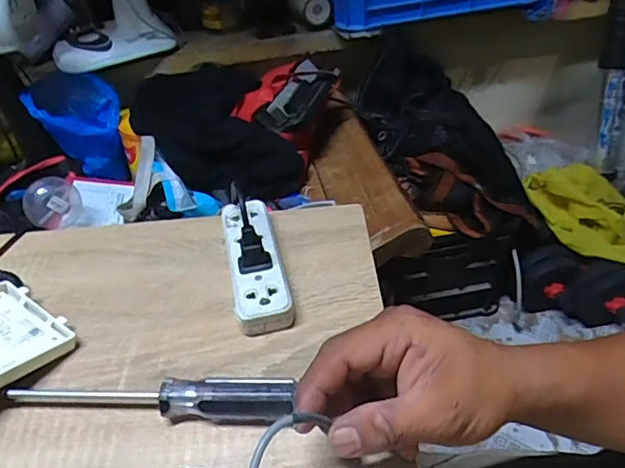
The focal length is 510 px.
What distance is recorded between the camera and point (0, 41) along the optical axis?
872 millimetres

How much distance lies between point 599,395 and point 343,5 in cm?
95.8

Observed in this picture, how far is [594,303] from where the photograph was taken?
3.873 ft

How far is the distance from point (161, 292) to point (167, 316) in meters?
0.028

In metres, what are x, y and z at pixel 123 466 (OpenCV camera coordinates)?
(-0.119, 0.147, 0.319)

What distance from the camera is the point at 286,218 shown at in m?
0.490

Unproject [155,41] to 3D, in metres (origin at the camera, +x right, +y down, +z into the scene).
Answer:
(-0.334, -0.408, 1.075)

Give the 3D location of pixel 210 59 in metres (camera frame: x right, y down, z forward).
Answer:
(-0.224, -0.385, 1.117)

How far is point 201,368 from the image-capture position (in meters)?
0.372

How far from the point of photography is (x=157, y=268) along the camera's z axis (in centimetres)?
45.4

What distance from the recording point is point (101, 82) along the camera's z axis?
1.034 metres

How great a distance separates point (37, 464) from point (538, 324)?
47.57 inches

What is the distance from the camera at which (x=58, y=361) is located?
0.384m

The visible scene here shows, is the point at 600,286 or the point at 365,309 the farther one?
the point at 600,286

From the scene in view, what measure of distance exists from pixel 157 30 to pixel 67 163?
0.337 meters

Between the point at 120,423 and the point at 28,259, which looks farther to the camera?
the point at 28,259

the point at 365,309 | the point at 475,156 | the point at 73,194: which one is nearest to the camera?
the point at 365,309

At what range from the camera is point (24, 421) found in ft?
1.140

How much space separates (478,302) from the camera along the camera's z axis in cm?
127.7

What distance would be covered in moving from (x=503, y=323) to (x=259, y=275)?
1.031 metres

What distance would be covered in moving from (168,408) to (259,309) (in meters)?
0.093

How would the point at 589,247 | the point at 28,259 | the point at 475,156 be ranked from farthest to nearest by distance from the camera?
the point at 589,247, the point at 475,156, the point at 28,259

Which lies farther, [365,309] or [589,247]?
[589,247]
